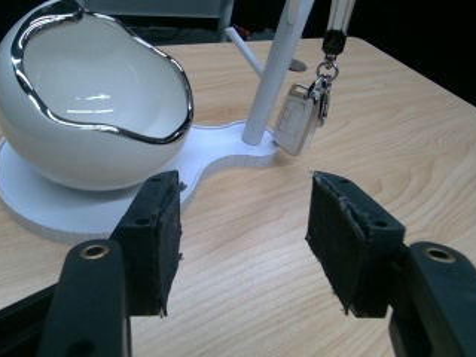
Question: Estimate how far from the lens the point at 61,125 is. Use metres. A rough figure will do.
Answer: roughly 0.17 metres

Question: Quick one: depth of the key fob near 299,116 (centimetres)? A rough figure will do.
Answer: roughly 30 centimetres

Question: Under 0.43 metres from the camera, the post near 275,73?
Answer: yes

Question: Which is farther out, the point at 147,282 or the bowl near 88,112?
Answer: the bowl near 88,112

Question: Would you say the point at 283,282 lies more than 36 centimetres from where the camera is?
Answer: no

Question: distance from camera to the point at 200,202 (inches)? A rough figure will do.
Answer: roughly 11 inches

